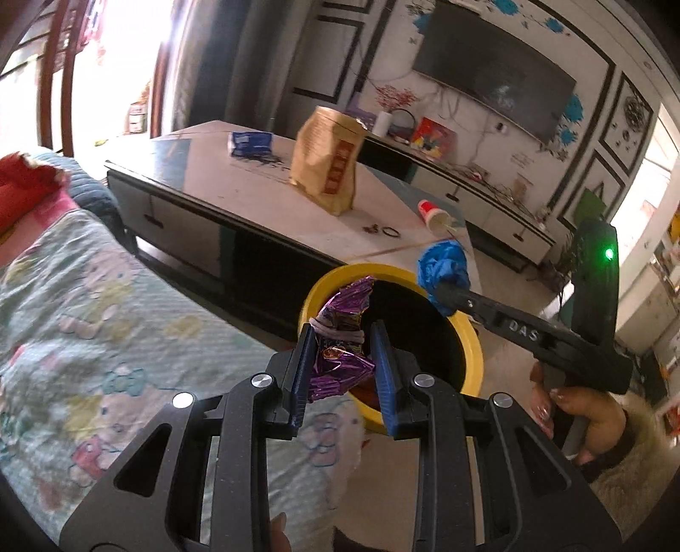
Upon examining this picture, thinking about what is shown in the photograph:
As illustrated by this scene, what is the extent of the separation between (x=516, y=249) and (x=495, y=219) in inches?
12.70

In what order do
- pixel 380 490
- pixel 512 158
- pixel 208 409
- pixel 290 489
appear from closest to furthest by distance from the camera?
pixel 208 409
pixel 290 489
pixel 380 490
pixel 512 158

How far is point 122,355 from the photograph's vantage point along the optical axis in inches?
5.76

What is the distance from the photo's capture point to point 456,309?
0.204m

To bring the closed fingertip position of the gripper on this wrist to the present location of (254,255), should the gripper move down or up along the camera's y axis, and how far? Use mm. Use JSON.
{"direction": "up", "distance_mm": 72}

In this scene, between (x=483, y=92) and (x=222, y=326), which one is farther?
(x=483, y=92)

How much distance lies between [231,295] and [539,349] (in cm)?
78.1

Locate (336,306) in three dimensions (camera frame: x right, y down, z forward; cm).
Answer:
(-0.2, 1.6, 11.8)

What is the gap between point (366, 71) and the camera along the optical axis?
164.5 cm

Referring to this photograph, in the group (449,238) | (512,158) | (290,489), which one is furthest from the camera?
(512,158)

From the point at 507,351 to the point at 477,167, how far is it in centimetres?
144.9

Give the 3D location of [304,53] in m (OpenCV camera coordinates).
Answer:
(-0.293, -1.761, 1.559)

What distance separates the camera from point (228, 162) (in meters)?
0.744

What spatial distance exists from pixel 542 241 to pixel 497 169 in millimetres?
686

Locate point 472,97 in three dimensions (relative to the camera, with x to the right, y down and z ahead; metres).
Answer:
(0.993, -1.305, 1.456)

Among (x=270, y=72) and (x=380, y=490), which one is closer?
(x=380, y=490)

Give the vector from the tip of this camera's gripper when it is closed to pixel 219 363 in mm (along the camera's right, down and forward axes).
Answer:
(-92, 36, 46)

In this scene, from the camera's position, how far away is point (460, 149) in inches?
70.04

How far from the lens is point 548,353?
115 millimetres

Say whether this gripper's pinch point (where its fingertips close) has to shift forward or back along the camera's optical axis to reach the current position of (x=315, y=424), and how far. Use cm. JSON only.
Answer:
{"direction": "forward", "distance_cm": 3.8}

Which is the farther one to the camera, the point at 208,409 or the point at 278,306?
the point at 278,306

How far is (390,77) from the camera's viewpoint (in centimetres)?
161.7

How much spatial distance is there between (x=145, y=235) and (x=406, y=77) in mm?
2013

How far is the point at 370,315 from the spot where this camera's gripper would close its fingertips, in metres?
0.333

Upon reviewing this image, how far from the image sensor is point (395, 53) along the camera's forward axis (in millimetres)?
1478

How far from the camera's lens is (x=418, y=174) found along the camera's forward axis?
5.465 ft

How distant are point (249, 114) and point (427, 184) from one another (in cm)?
148.6
